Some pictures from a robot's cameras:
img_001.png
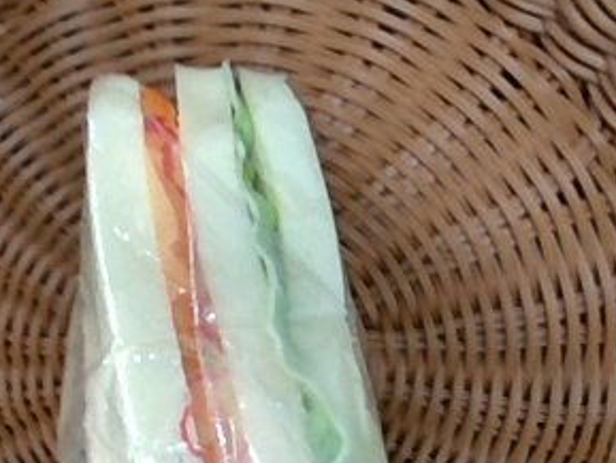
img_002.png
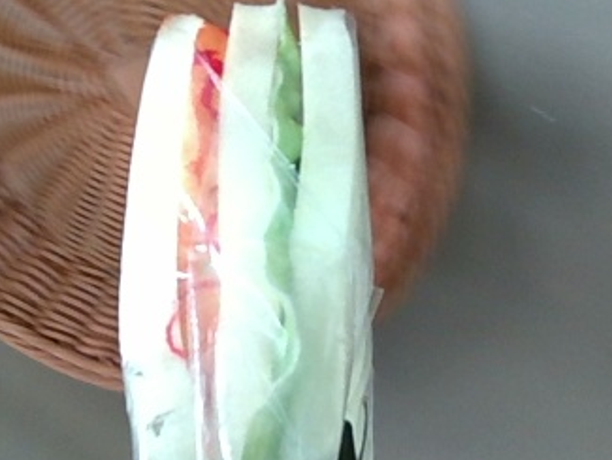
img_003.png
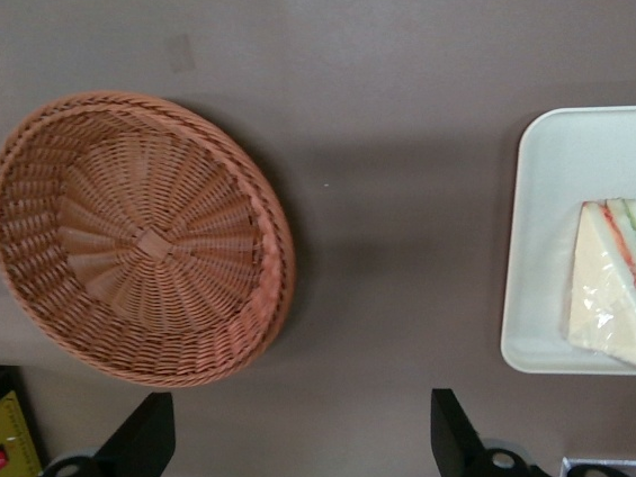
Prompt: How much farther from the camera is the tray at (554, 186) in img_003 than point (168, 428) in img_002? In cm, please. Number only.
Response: 25.2

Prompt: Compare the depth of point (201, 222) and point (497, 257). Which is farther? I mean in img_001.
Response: point (497, 257)

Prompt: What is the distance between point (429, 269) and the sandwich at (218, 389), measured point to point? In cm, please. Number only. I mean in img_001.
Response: 9.2

